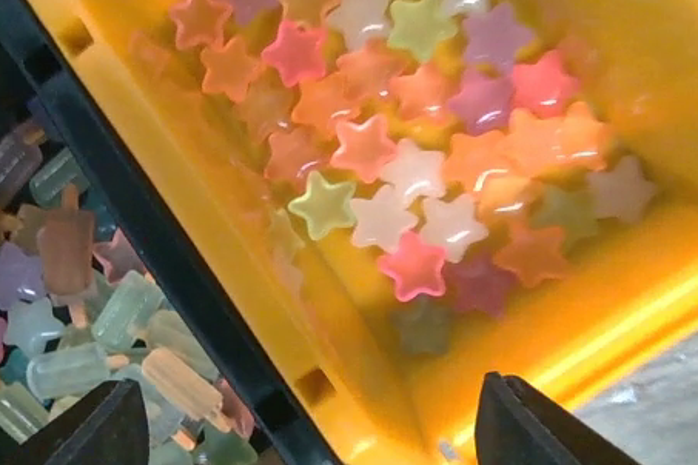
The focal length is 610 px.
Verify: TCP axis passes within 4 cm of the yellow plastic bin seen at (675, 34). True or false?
False.
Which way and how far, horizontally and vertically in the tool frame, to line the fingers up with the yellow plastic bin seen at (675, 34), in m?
right 0.079 and up 0.048
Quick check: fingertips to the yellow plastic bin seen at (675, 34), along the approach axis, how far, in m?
0.062
